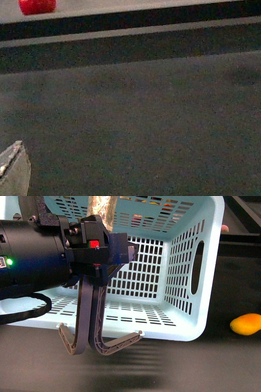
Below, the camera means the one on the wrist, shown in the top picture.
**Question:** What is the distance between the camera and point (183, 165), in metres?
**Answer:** Close to 0.595 m.

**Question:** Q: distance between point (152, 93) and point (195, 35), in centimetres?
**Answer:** roughly 14.7 cm

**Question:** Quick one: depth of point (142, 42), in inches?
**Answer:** 30.1 in from the camera.

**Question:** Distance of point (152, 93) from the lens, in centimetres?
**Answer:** Somewhere near 72.1 cm.

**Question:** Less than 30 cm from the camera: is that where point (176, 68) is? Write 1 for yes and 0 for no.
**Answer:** 0

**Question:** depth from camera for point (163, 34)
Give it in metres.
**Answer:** Close to 0.754 m.

